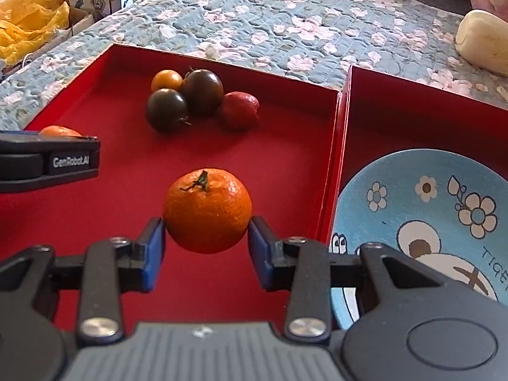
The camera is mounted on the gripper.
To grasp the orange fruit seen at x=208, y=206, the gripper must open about 34 mm.
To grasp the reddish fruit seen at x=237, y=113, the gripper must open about 32 mm.
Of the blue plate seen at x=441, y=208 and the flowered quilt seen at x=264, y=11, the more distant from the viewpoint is the flowered quilt.
